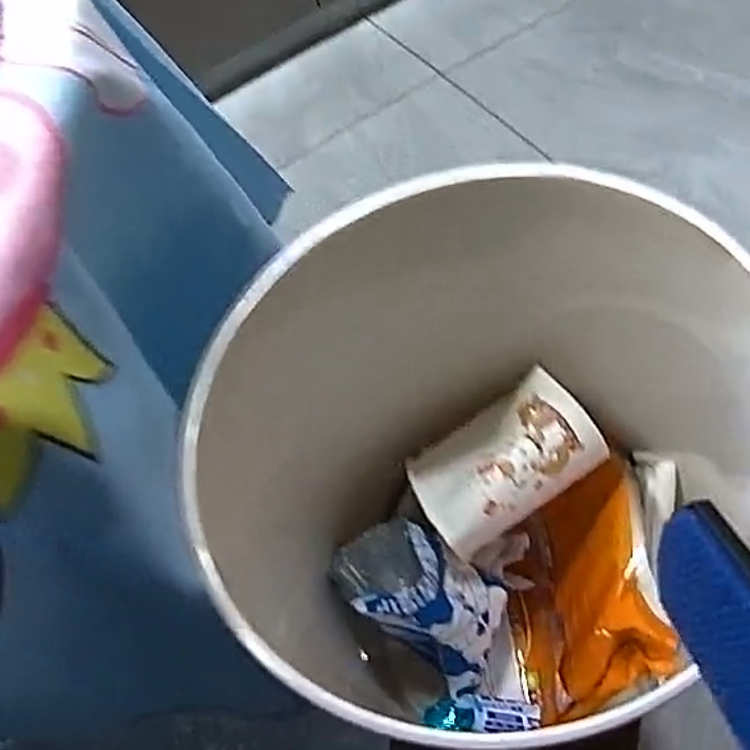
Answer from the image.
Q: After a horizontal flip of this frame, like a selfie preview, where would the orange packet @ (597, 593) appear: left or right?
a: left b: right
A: a
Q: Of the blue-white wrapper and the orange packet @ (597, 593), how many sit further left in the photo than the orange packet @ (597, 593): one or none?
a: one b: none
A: a
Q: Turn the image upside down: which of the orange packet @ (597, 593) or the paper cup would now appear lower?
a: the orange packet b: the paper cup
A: b
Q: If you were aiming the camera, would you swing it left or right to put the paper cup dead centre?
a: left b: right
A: b
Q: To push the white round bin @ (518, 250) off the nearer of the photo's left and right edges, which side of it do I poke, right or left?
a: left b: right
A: a
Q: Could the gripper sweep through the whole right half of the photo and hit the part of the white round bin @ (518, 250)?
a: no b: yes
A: b
